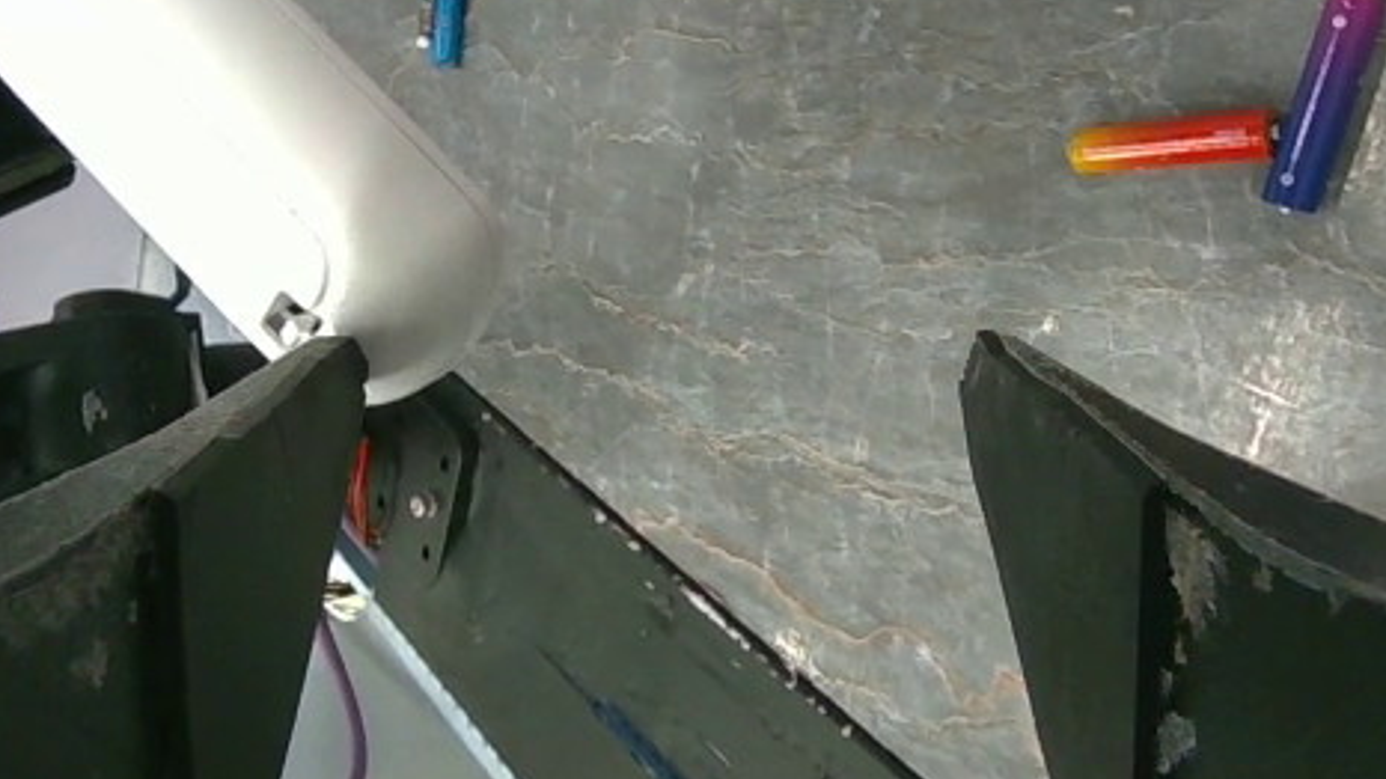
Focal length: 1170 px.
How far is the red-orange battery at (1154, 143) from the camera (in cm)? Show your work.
True size ≈ 4.2 cm
Edges: (1068, 150), (1276, 134)
Apparent size = sqrt((1276 - 1068)^2 + (150 - 134)^2) = 209 px
Distance from the camera = focal length * true size / apparent size = 1170 * 4.2 / 209 = 23.5 cm
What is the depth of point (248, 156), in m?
0.14
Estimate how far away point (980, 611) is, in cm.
28.4
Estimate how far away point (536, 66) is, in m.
0.43
